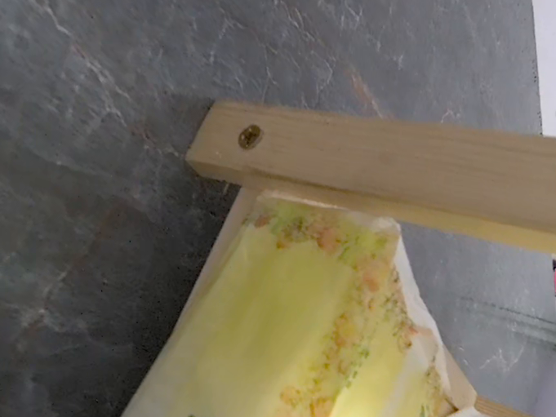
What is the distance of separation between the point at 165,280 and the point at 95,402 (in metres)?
0.035

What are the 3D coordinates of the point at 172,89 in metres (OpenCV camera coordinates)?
(-0.027, -0.028, 0.149)

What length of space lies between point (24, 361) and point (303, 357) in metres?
0.064

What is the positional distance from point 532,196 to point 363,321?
0.046 m

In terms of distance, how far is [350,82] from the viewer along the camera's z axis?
8.53 inches

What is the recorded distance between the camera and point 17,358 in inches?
4.89

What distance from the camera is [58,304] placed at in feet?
0.428

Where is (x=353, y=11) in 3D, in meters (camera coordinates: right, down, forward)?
(0.029, -0.067, 0.210)

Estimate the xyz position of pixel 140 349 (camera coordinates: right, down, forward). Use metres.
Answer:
(-0.038, 0.037, 0.152)

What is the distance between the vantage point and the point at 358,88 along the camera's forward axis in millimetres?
222

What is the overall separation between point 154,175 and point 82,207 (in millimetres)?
22

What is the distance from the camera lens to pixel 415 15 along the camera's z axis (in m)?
0.249

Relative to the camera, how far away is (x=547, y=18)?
0.421 m

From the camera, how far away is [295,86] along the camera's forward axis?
189 millimetres

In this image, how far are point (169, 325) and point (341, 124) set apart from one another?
73 mm

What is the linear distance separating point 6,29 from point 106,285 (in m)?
0.058

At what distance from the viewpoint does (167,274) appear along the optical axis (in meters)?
0.156

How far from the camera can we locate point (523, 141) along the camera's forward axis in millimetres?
108
